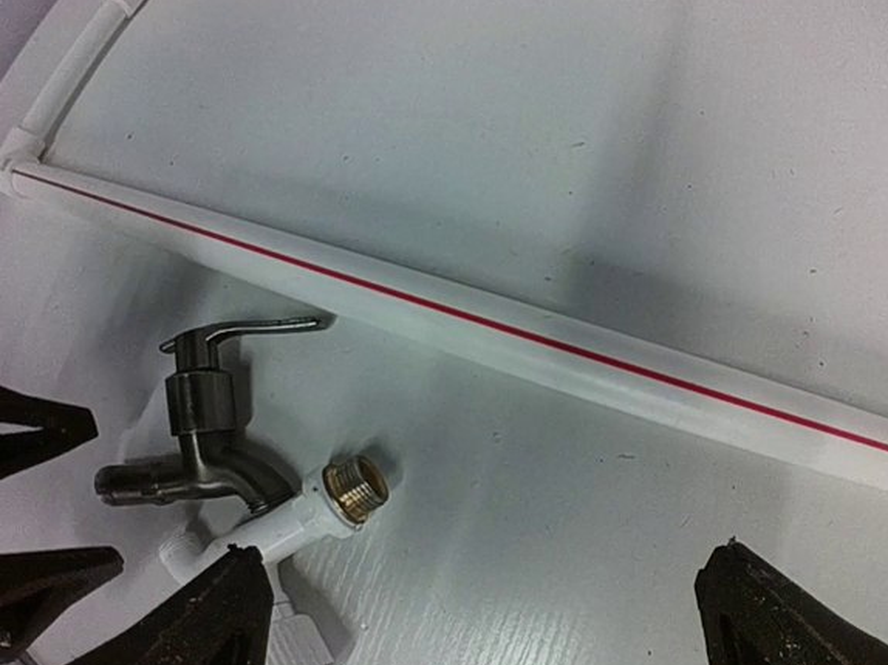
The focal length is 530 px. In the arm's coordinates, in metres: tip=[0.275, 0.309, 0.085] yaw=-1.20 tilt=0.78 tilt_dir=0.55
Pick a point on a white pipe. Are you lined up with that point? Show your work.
White pipe: at (678, 392)
Going straight down, the gripper lands at: (535, 534)
Offset right in the image ~ 0.049 m
Offset up in the image ~ 0.045 m
Image right, in the arm's axes = (cos(yaw), sin(yaw)) = (cos(-1.20), sin(-1.20)) = (0.362, -0.932)
Image up, in the arm's axes = (-sin(yaw), cos(yaw)) = (0.932, 0.362)
Move = offset right * image right + offset up * image up = 0.049 * (0.362, -0.932) + 0.045 * (0.932, 0.362) = (0.060, -0.029) m
Goal = tip + move = (0.275, 0.309) + (0.060, -0.029) = (0.335, 0.280) m
Length of the move = sqrt(0.060**2 + (-0.029)**2) = 0.067 m
Lined up (within 0.02 m)? 0.067 >= 0.02, so no
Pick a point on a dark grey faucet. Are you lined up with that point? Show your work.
Dark grey faucet: at (208, 469)
Going straight down, the gripper lands at: (535, 534)
Offset right in the image ~ -0.128 m
Offset up in the image ~ 0.020 m
Image right, in the arm's axes = (cos(yaw), sin(yaw)) = (cos(-1.20), sin(-1.20)) = (0.362, -0.932)
Image up, in the arm's axes = (-sin(yaw), cos(yaw)) = (0.932, 0.362)
Move = offset right * image right + offset up * image up = -0.128 * (0.362, -0.932) + 0.020 * (0.932, 0.362) = (-0.028, 0.127) m
Goal = tip + move = (0.275, 0.309) + (-0.028, 0.127) = (0.247, 0.436) m
Length of the move = sqrt((-0.028)**2 + 0.127**2) = 0.130 m
Lined up (within 0.02 m)? 0.130 >= 0.02, so no
